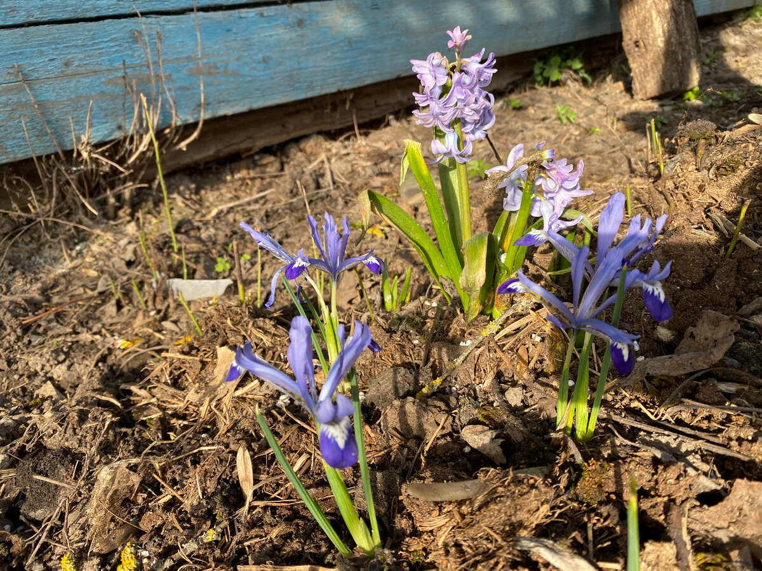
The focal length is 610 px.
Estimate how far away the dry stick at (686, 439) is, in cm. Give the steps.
Edges: (599, 412), (753, 459)
Physical size ≈ 12.2 cm
Size in the image = √((753 - 599)² + (459 - 412)²) = 161 px
Distance from the camera = focal length × physical size / size in the image = 610 × 12.2 / 161 = 46.2 cm
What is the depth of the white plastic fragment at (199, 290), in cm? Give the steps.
Edges: (166, 283), (232, 284)
Physical size ≈ 7.8 cm
Size in the image = √((232 - 166)² + (284 - 283)²) = 66 px
Distance from the camera = focal length × physical size / size in the image = 610 × 7.8 / 66 = 72.1 cm
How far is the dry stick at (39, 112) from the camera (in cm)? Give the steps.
Edges: (13, 63), (64, 159)
Physical size ≈ 13.0 cm
Size in the image = √((64 - 13)² + (159 - 63)²) = 109 px
Distance from the camera = focal length × physical size / size in the image = 610 × 13.0 / 109 = 72.8 cm
